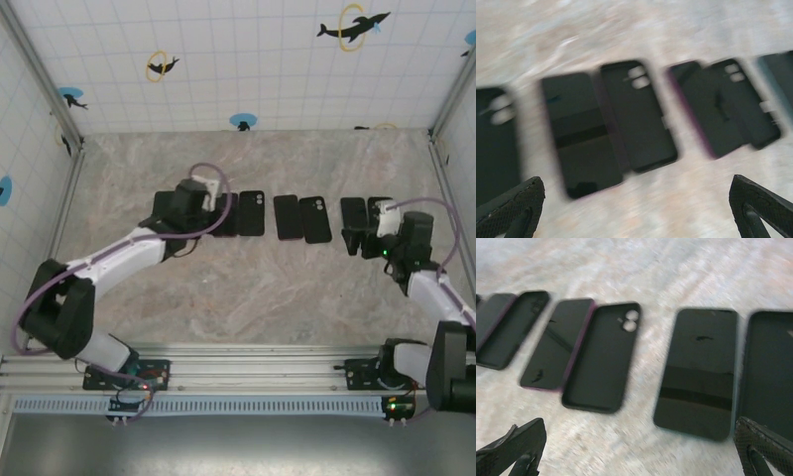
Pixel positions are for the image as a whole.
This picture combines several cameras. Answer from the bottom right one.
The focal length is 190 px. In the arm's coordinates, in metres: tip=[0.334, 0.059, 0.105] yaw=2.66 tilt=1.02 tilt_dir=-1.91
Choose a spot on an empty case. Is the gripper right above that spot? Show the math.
Empty case: pixel (602, 357)
Where the gripper would land: (665, 450)
Error right in the picture ≈ -0.069 m
Error up in the picture ≈ 0.105 m
Picture right, in the arm's axes = (cos(yaw), sin(yaw)) = (cos(2.66), sin(2.66)) = (-0.886, 0.463)
Picture up, in the arm's axes = (-sin(yaw), cos(yaw)) = (-0.463, -0.886)
Move = error right · picture right + error up · picture up = -0.069 · (-0.886, 0.463) + 0.105 · (-0.463, -0.886) = (0.013, -0.125) m
Target = tip + move = (0.334, 0.059) + (0.013, -0.125) = (0.347, -0.066) m
Length of the move = √(0.013² + (-0.125)²) = 0.126 m
Lined up (within 0.02 m)? 0.126 ≥ 0.02, so no
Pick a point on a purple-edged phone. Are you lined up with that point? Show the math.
Purple-edged phone: pixel (555, 342)
Where the gripper would land: (665, 450)
Error right in the picture ≈ -0.139 m
Error up in the picture ≈ 0.136 m
Picture right, in the arm's axes = (cos(yaw), sin(yaw)) = (cos(2.66), sin(2.66)) = (-0.886, 0.463)
Picture up, in the arm's axes = (-sin(yaw), cos(yaw)) = (-0.463, -0.886)
Move = error right · picture right + error up · picture up = -0.139 · (-0.886, 0.463) + 0.136 · (-0.463, -0.886) = (0.060, -0.185) m
Target = tip + move = (0.334, 0.059) + (0.060, -0.185) = (0.394, -0.126) m
Length of the move = √(0.060² + (-0.185)²) = 0.194 m
Lined up (within 0.02 m)? 0.194 ≥ 0.02, so no
